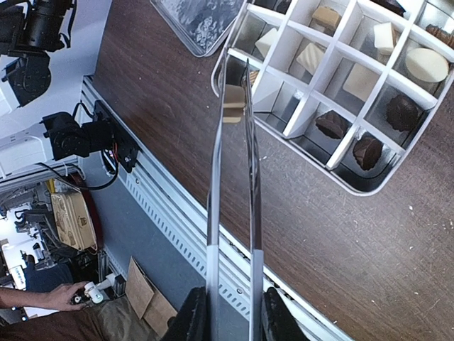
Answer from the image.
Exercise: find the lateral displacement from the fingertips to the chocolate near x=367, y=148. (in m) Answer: It comes to 0.112 m right.
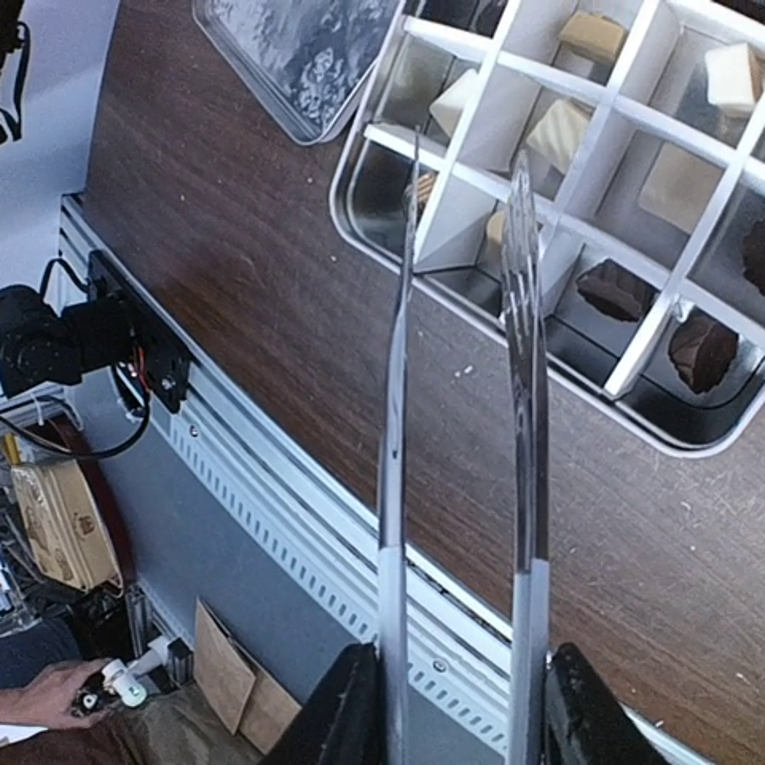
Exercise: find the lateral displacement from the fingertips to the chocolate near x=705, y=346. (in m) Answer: It comes to 0.088 m right.
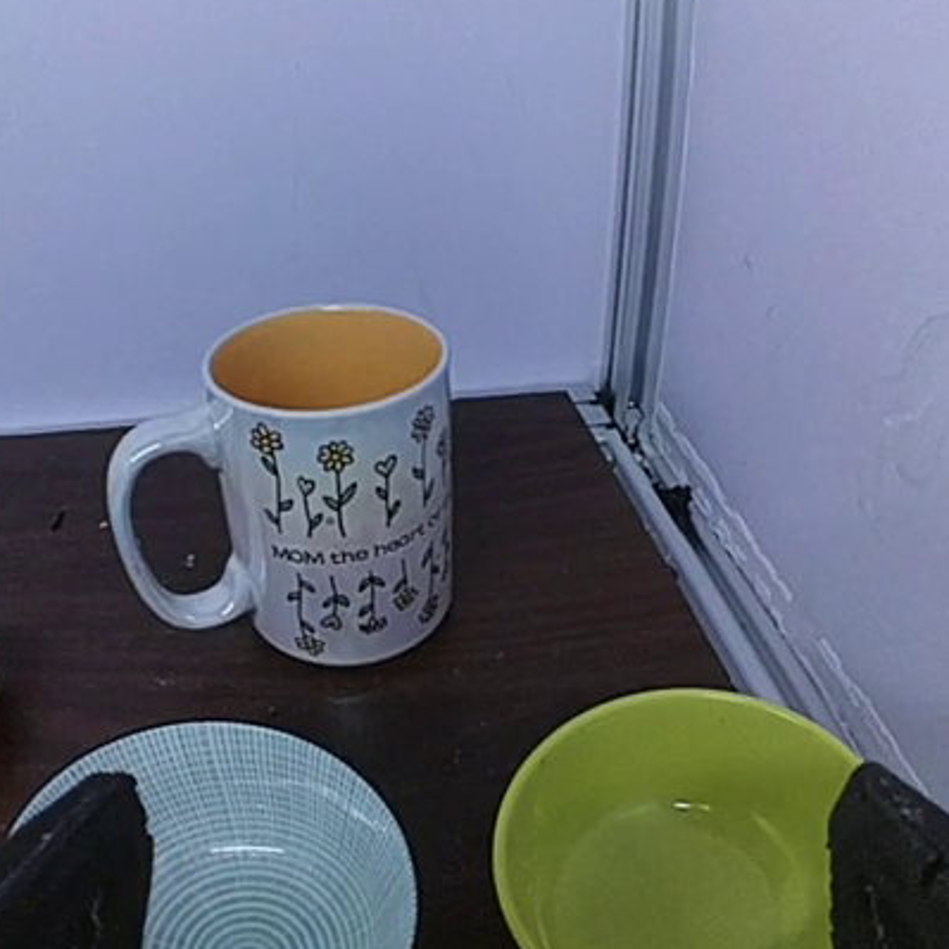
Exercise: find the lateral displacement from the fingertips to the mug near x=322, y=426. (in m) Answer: It comes to 0.048 m left.
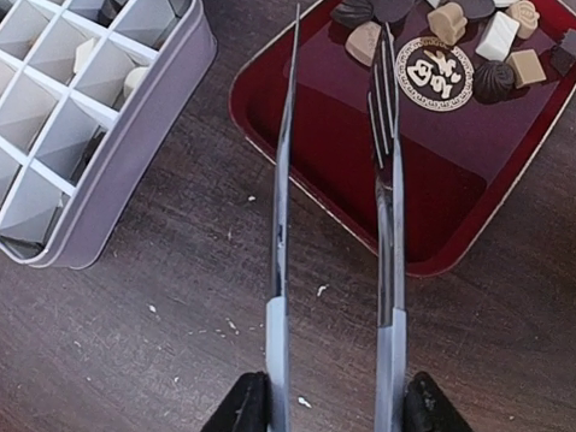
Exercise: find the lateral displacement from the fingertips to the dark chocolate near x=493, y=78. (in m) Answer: It comes to 0.104 m right.
